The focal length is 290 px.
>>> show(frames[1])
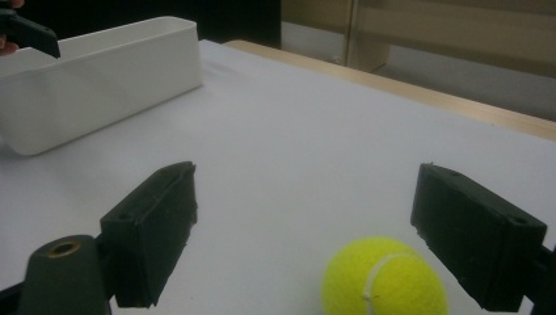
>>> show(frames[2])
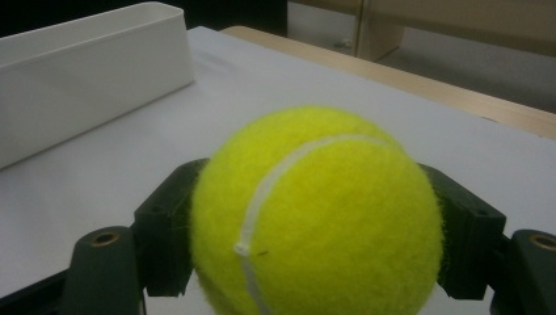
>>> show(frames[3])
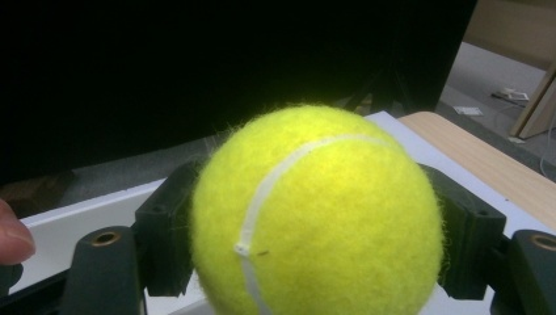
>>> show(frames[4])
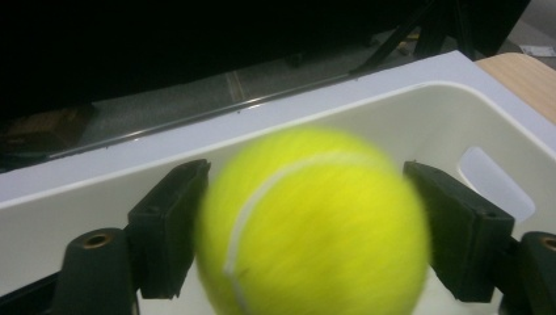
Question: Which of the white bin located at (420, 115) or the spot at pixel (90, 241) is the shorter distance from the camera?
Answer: That would be the spot at pixel (90, 241).

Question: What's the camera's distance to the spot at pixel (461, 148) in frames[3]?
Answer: It's about 405 millimetres away.

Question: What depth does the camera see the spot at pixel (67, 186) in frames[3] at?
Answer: It's 1251 millimetres away.

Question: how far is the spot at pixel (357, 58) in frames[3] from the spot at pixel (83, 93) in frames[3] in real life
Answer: Around 1032 millimetres.

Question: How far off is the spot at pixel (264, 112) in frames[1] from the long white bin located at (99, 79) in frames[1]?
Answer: I'd say 212 millimetres.

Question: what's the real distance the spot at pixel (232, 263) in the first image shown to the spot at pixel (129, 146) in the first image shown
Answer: Straight line: 215 millimetres.

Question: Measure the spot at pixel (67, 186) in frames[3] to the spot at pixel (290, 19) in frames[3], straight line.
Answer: Somewhere around 1179 millimetres.

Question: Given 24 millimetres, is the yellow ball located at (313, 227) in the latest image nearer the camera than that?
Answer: No

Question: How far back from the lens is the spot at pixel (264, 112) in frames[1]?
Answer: 407 millimetres, roughly.

